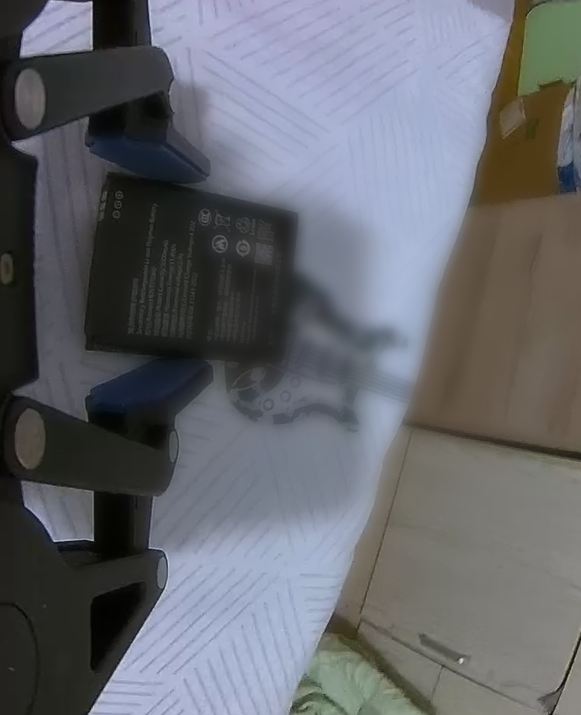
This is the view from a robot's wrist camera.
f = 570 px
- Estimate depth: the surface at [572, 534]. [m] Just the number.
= 0.742
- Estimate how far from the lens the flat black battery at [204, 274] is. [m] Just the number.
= 0.131
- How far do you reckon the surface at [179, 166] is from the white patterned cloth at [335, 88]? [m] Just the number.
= 0.098
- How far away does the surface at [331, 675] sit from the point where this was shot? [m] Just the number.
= 0.837
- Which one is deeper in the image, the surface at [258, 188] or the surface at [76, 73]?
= surface at [258, 188]
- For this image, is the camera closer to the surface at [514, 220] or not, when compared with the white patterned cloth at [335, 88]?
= no
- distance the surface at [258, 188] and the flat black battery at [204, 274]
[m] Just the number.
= 0.056
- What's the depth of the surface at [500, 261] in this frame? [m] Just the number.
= 1.005
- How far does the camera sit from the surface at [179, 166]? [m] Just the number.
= 0.114
